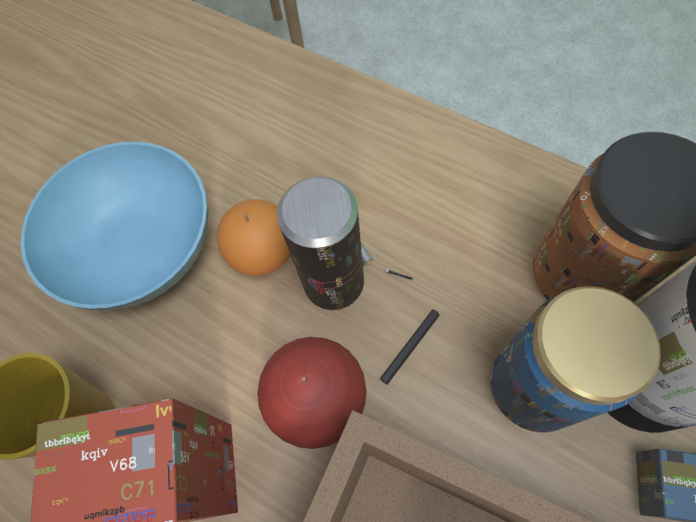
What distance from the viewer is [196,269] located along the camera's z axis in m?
0.478

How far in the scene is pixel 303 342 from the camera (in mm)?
381

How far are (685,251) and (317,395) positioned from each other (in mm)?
246

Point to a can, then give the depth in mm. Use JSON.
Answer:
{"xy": [324, 240], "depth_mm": 333}

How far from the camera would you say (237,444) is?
1.361 feet

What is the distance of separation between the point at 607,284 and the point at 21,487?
1.525ft

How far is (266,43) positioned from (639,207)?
42.9 cm

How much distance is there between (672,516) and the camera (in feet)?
1.128

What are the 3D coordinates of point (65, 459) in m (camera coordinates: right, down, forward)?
(-0.156, 0.110, 0.292)

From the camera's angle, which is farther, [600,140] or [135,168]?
[600,140]

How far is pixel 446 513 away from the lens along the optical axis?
38.4 cm

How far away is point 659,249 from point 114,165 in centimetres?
44.4

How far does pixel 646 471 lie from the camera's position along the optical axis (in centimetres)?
37.5

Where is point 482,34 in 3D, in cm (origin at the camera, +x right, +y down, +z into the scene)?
(39.2, -66.1, 154.4)

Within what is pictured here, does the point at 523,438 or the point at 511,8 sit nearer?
the point at 523,438

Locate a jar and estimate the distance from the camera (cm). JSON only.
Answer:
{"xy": [575, 360], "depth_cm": 29.0}

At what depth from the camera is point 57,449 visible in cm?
29.5

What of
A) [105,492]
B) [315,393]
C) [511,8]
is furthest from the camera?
[511,8]

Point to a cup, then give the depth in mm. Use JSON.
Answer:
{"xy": [40, 400], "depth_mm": 405}

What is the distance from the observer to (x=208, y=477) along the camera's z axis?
0.341 metres
